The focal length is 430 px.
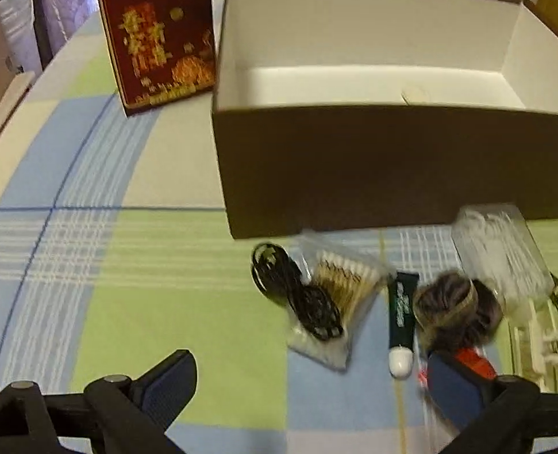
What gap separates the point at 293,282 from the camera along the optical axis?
258mm

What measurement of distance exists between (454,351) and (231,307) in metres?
0.149

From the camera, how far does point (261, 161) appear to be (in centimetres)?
26.2

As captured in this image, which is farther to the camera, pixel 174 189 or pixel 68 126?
pixel 68 126

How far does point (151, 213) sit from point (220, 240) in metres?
0.067

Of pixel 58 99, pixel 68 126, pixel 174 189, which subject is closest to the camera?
pixel 174 189

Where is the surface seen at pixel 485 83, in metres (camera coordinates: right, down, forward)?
(0.246, -0.178, 0.455)

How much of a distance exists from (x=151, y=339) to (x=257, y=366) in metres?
0.074

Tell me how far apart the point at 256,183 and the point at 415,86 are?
9.91 inches

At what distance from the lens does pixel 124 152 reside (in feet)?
1.277

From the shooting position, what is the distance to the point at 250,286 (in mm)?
297

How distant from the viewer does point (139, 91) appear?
0.402 m

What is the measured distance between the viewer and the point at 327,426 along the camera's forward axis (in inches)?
9.15

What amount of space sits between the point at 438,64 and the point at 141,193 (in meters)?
0.366

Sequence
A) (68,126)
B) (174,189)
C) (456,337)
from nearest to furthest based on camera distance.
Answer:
(456,337), (174,189), (68,126)

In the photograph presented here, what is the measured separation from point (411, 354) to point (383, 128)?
0.138 metres

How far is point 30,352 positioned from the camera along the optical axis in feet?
0.863

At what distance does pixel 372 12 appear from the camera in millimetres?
412

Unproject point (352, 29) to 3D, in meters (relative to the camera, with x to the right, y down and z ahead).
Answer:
(0.076, -0.216, 0.429)

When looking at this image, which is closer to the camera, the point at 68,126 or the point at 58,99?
the point at 68,126

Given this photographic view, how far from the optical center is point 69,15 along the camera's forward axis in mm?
1355

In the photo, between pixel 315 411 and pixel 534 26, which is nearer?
pixel 315 411

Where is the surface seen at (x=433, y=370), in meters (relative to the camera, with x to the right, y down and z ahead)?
(0.049, 0.045, 0.124)
